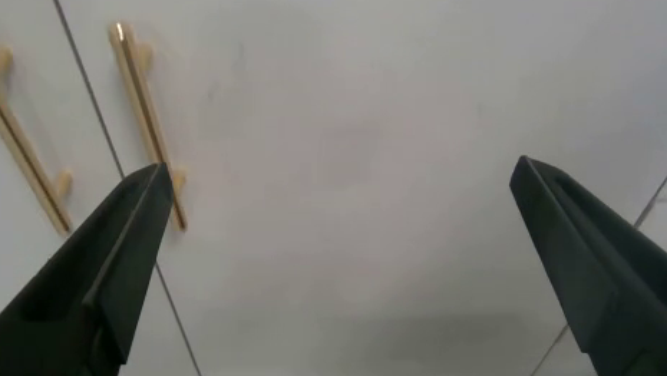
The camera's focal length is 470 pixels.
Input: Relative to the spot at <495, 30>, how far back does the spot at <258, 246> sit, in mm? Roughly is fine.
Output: 114 millimeters
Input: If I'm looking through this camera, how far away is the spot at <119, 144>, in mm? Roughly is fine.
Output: 285 millimeters
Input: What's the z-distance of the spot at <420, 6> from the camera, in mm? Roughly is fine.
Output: 240 millimeters
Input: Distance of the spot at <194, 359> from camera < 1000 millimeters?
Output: yes
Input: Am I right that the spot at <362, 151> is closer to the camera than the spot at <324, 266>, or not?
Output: yes
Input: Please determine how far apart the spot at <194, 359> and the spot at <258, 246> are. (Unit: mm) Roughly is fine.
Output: 220 millimeters
